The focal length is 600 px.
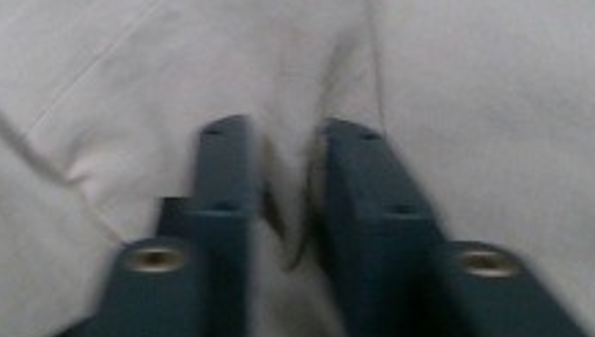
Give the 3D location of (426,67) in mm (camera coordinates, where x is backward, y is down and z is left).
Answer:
(-140, -23, -29)

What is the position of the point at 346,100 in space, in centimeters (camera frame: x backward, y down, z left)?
(-13.6, -1.6, -1.1)

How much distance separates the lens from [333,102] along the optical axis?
0.14m

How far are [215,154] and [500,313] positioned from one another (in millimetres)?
49

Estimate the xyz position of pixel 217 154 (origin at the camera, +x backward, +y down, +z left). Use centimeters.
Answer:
(-9.6, -0.2, 1.3)

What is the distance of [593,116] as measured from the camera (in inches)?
5.10

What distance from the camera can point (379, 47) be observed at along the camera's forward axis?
0.478ft

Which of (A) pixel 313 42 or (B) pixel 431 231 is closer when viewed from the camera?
(B) pixel 431 231

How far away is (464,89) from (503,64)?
0.01 metres

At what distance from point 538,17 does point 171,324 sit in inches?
4.81

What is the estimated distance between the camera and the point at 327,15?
5.61 inches

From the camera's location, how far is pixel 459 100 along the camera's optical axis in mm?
136

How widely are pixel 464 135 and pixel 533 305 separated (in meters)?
0.07

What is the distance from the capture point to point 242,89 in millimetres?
138

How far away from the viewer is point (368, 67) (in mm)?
138

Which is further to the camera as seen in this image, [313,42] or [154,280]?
[313,42]

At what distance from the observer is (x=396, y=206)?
0.271ft

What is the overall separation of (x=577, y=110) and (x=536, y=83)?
0.033 ft

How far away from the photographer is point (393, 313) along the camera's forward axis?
0.08 meters
